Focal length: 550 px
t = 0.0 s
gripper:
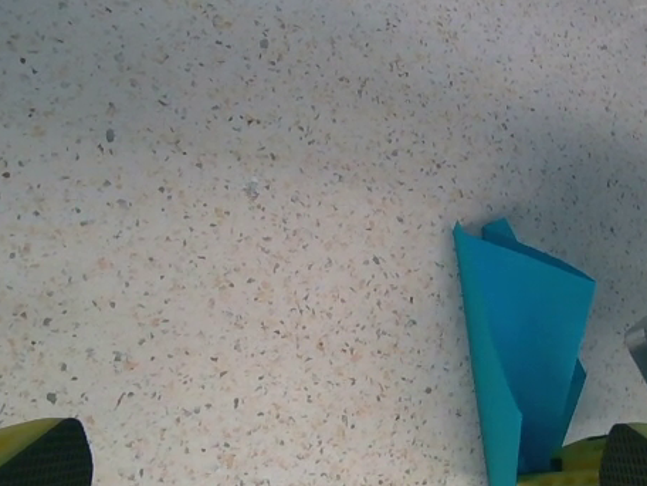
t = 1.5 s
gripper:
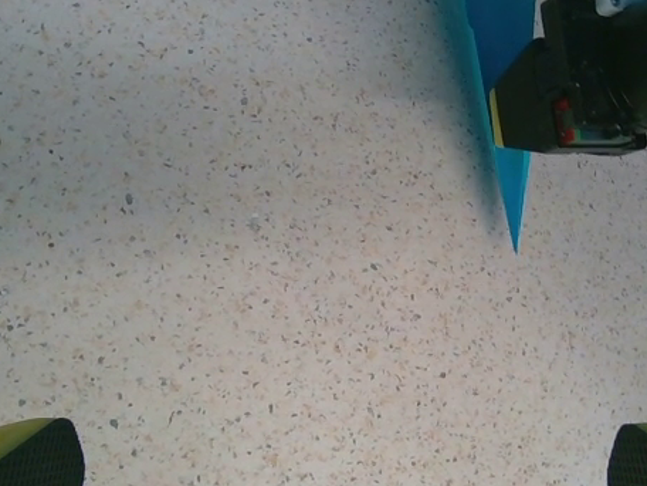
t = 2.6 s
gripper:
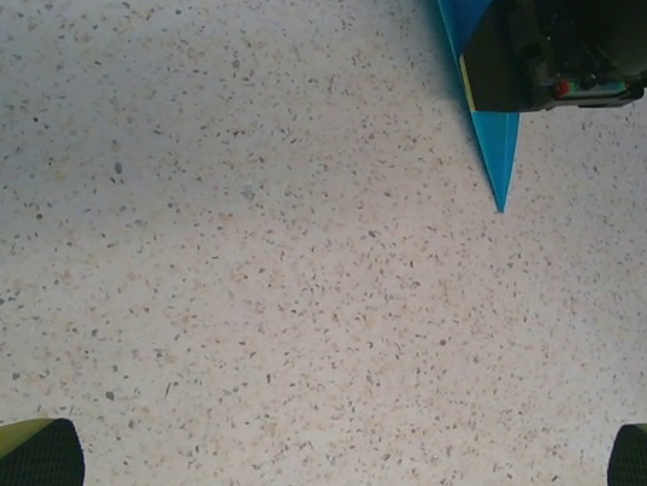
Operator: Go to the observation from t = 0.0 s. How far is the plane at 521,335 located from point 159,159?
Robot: Approximately 20.8 cm.
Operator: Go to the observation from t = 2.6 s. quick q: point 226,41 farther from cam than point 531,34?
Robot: yes
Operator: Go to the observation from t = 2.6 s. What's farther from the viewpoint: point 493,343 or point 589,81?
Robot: The farther one is point 493,343.
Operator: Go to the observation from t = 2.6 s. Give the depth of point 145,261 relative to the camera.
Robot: The camera is 26.3 cm from point 145,261.
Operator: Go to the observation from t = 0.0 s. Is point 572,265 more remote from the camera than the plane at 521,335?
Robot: yes
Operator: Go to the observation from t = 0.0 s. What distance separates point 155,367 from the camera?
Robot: It's 22.9 cm away.
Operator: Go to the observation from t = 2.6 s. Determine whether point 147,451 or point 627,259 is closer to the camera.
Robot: Point 147,451 is nearer.
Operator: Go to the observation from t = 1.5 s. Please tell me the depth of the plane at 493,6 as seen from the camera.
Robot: 35.3 cm.
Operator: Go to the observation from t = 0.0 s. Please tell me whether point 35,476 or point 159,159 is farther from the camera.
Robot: Probably point 159,159.
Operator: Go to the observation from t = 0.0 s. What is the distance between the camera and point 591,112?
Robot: Close to 36.8 cm.
